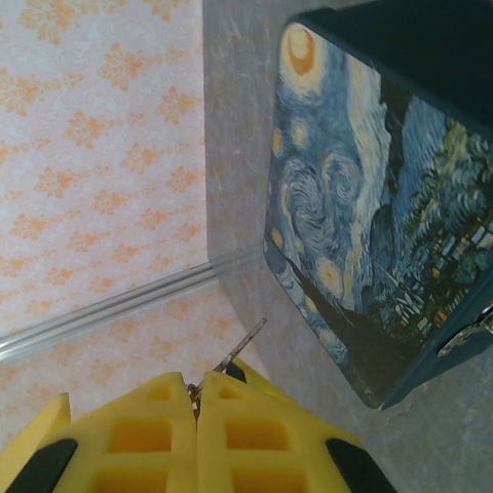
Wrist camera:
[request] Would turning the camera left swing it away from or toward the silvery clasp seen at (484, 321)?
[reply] away from
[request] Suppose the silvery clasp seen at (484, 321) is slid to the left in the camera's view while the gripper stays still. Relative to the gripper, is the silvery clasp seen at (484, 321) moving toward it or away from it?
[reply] toward it
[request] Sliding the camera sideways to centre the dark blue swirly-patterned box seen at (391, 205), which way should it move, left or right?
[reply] right
